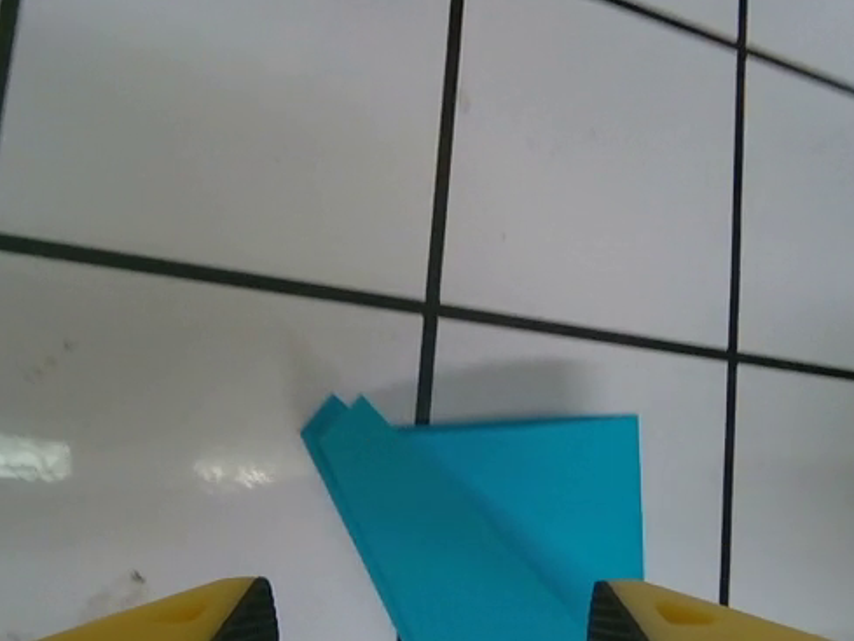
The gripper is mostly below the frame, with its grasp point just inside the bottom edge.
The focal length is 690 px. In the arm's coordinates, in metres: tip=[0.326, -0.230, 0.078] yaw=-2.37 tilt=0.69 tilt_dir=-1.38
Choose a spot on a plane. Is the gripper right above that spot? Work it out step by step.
Plane: at (496, 547)
Spot straight below the gripper: (305, 537)
Error right in the picture ≈ 0.043 m
Error up in the picture ≈ -0.003 m
Picture right, in the arm's axes = (cos(yaw), sin(yaw)) = (cos(-2.37), sin(-2.37)) = (-0.717, -0.697)
Picture up, in the arm's axes = (-sin(yaw), cos(yaw)) = (0.697, -0.717)
Move = error right · picture right + error up · picture up = 0.043 · (-0.717, -0.697) + (-0.003) · (0.697, -0.717) = (-0.033, -0.028) m
Target = tip + move = (0.326, -0.230) + (-0.033, -0.028) = (0.293, -0.258) m
Distance to move = √((-0.033)² + (-0.028)²) = 0.043 m
Lined up (within 0.02 m)? 0.043 ≥ 0.02, so no
